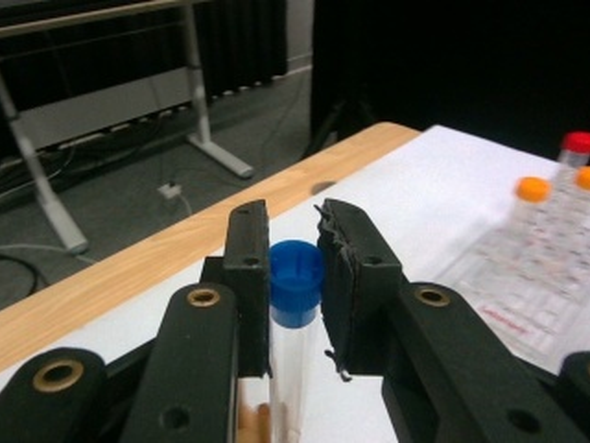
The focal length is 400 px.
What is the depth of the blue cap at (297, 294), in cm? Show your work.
True span ≈ 2.1 cm
Edges: (296, 240), (298, 327)
Span in pixels = √((298 - 296)² + (327 - 240)²) = 87 px
Depth = focal length × true span / span in pixels = 400 × 2.1 / 87 = 9.7 cm
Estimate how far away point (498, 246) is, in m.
0.320
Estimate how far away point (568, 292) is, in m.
0.275
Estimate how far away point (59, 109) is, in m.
1.531
